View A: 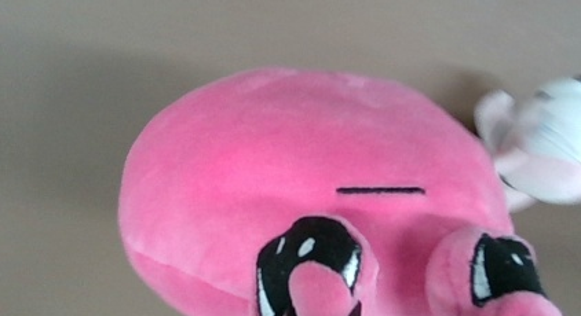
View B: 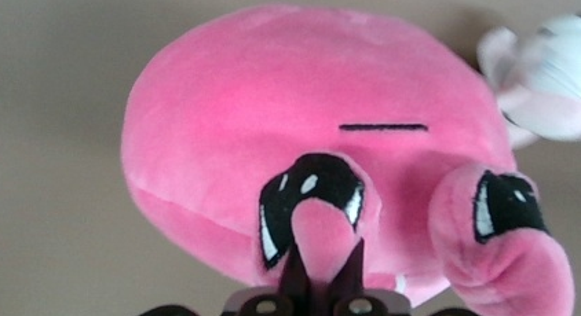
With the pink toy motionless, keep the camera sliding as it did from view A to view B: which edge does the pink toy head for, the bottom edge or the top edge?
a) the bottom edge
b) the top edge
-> b)
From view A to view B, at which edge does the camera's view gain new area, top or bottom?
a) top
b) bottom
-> b)
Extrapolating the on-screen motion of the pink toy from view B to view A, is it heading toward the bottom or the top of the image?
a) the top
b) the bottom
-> b)
